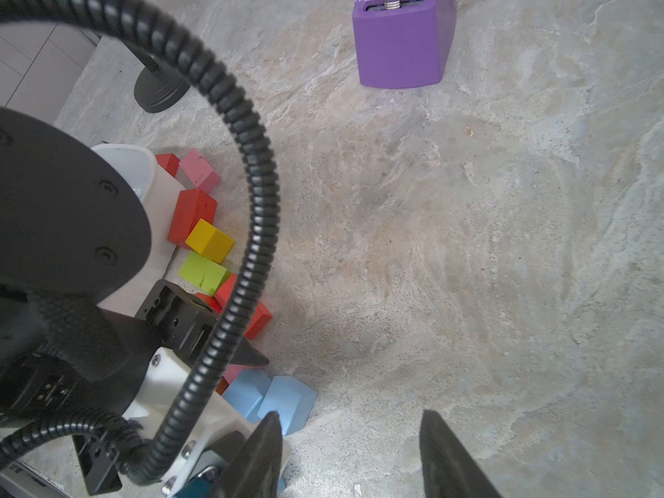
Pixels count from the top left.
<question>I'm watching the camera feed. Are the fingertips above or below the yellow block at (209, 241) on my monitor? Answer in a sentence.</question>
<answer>In the shot, the fingertips are below the yellow block at (209, 241).</answer>
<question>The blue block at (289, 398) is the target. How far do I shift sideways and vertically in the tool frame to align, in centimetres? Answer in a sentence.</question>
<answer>You'd move 4.9 cm left and 9.9 cm down.</answer>
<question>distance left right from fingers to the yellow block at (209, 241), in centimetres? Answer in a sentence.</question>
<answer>It comes to 15.2 cm left.</answer>
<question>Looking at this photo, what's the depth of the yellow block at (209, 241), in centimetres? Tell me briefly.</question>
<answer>Close to 29.6 cm.</answer>
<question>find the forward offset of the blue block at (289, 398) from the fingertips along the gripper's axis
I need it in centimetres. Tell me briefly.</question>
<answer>Close to 9.0 cm.</answer>
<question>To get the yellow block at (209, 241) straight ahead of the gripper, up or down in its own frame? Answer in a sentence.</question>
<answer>It's down.</answer>
